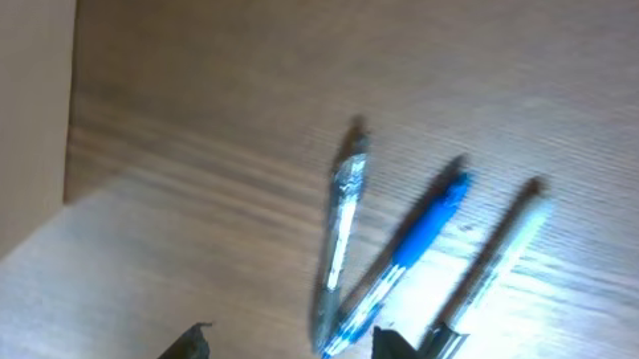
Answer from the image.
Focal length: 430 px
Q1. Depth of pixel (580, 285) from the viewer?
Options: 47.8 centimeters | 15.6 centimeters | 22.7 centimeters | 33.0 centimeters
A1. 22.7 centimeters

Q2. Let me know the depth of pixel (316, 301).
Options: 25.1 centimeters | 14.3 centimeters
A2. 25.1 centimeters

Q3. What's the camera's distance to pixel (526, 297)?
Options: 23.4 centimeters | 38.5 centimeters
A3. 23.4 centimeters

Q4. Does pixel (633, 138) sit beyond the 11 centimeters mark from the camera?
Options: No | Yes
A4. Yes

